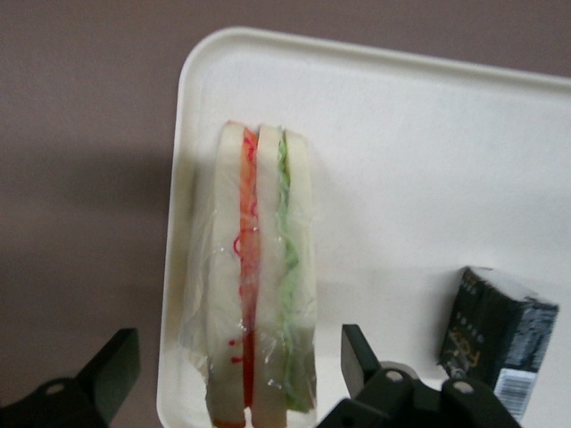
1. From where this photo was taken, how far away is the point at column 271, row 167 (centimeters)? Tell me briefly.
About 17.9 centimeters.
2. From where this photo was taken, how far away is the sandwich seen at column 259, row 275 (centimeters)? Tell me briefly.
About 15.2 centimeters.
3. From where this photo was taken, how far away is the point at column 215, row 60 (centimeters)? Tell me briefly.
About 20.0 centimeters.
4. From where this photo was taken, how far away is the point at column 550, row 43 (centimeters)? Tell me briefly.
About 20.5 centimeters.
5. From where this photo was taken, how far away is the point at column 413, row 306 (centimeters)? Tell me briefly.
About 23.3 centimeters.
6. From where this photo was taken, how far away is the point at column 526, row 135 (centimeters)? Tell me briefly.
About 21.5 centimeters.
